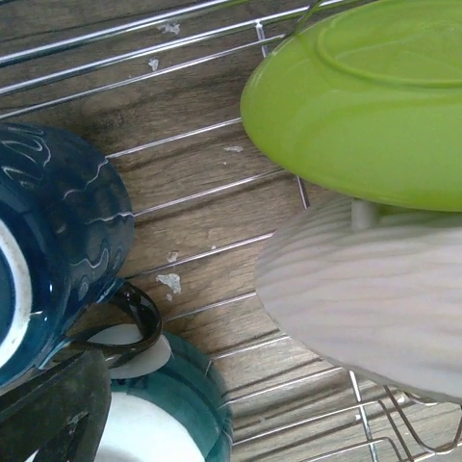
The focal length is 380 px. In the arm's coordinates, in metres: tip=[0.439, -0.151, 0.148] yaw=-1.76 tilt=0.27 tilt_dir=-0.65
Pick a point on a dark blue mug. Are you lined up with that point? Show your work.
Dark blue mug: pixel (37, 255)
Where the gripper would land: (255, 247)
Gap right in the image ≈ -0.071 m
Gap up in the image ≈ 0.025 m (measured in the arm's xy plane; from this camera angle, the point appears below the landing spot)
Image right, in the arm's axes = (cos(yaw), sin(yaw)) = (cos(-1.76), sin(-1.76)) = (-0.188, -0.982)
Image up, in the arm's axes = (-sin(yaw), cos(yaw)) = (0.982, -0.188)
Move = gap right * image right + gap up * image up = -0.071 * (-0.188, -0.982) + 0.025 * (0.982, -0.188) = (0.038, 0.065) m
New position = tip + move = (0.439, -0.151) + (0.038, 0.065) = (0.477, -0.086) m
Distance to move = sqrt(0.038^2 + 0.065^2) = 0.075 m
Lined up (within 0.02 m)? 0.075 >= 0.02, so no
